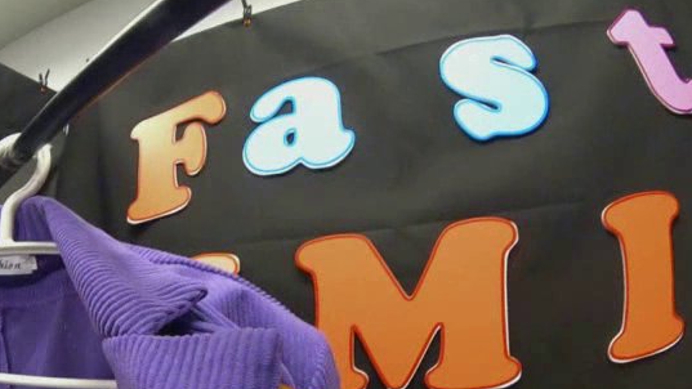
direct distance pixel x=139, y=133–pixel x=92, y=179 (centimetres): 21.3
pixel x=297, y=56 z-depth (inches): 35.7
